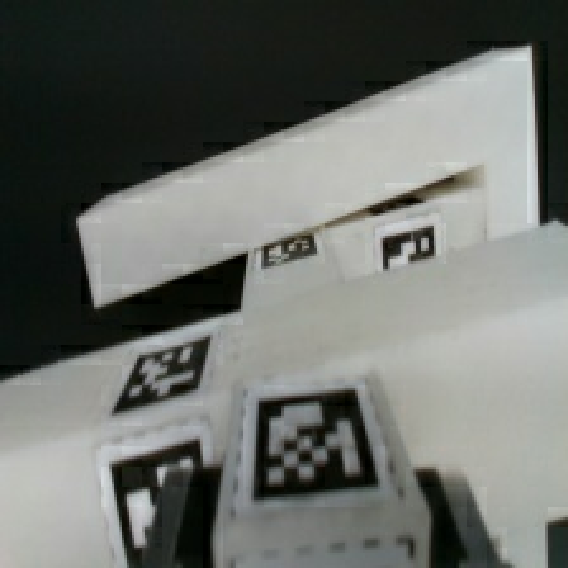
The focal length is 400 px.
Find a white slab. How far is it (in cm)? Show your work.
Position in the image: (480, 110)
Edges: (82, 215), (534, 137)
Apparent span = sqrt((534 - 82)^2 + (215 - 137)^2) = 459 px
Real span: about 17.1 cm
Depth = focal length * real span / apparent span = 400 * 17.1 / 459 = 14.9 cm
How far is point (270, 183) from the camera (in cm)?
15.1
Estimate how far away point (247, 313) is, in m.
0.114
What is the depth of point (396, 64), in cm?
17.2
